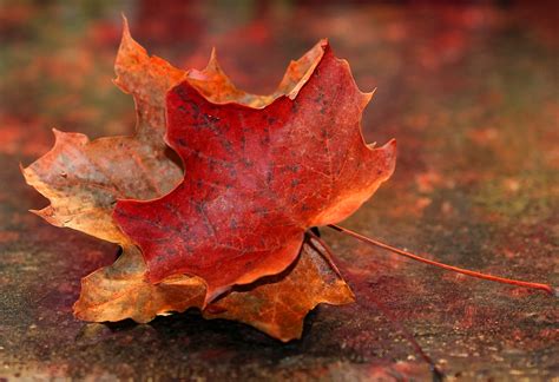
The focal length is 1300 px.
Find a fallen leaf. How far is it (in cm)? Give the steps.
Position in the image: (152, 177)
Endpoints: (117, 57), (284, 340)
Size in the image = √((284 − 117)² + (340 − 57)²) = 329 px
Physical size ≈ 8.2 cm
Depth = focal length × physical size ÷ size in the image = 1300 × 8.2 ÷ 329 = 32.4 cm
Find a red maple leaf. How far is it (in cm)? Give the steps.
Position in the image: (256, 178)
Endpoints: (145, 254), (369, 98)
Size in the image = √((369 − 145)² + (254 − 98)²) = 273 px
Physical size ≈ 6.1 cm
Depth = focal length × physical size ÷ size in the image = 1300 × 6.1 ÷ 273 = 29.0 cm
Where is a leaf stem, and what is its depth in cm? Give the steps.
Position in the image: (441, 264)
Endpoints: (330, 226), (554, 292)
Size in the image = √((554 − 330)² + (292 − 226)²) = 234 px
Physical size ≈ 5.5 cm
Depth = focal length × physical size ÷ size in the image = 1300 × 5.5 ÷ 234 = 30.6 cm
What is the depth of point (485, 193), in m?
0.398
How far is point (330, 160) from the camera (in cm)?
29.9
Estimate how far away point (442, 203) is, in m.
0.390
